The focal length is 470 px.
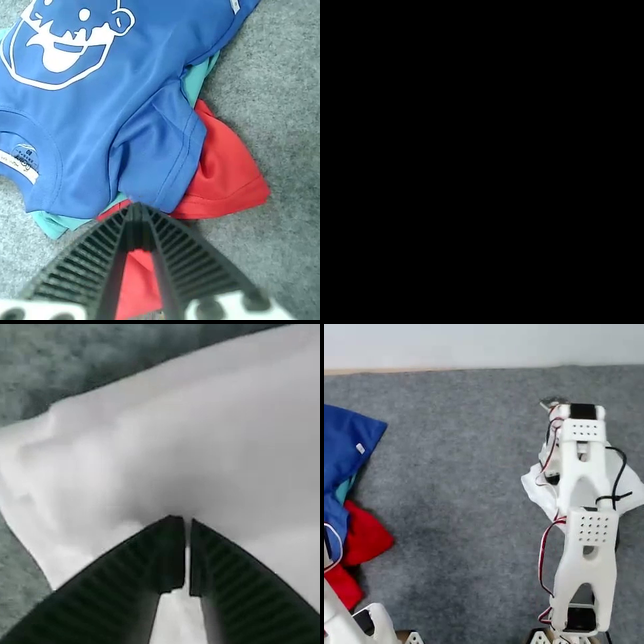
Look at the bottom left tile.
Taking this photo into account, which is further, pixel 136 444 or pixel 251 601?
pixel 136 444

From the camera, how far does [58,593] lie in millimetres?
103

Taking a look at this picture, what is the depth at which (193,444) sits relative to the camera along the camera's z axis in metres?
0.125

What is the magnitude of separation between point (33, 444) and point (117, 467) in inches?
0.91

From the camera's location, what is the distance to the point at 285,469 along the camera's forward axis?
0.414 feet

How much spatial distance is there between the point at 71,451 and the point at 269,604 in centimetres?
6.4

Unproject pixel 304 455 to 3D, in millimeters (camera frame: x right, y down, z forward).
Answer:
(39, -8, 123)

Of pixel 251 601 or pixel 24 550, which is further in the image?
pixel 24 550

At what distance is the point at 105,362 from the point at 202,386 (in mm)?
26

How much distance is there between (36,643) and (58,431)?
5.7cm

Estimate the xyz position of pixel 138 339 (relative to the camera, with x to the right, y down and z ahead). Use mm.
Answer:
(-5, -36, 118)

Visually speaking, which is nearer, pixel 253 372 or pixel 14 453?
pixel 253 372

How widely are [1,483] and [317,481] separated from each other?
0.287 feet

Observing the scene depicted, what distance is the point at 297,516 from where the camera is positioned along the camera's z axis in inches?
5.22

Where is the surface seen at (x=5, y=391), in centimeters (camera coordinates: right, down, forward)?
(-4.1, -2.5, 13.1)

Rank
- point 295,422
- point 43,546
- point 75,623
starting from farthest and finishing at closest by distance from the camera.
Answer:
1. point 43,546
2. point 295,422
3. point 75,623

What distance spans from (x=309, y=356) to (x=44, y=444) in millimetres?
72

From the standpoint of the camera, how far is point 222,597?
104mm

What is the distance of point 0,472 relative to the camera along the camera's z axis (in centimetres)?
13.8

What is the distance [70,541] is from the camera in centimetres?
14.2

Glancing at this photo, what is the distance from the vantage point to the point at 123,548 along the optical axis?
119 millimetres

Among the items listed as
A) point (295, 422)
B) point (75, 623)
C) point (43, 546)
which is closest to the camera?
point (75, 623)

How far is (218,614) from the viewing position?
0.100 meters
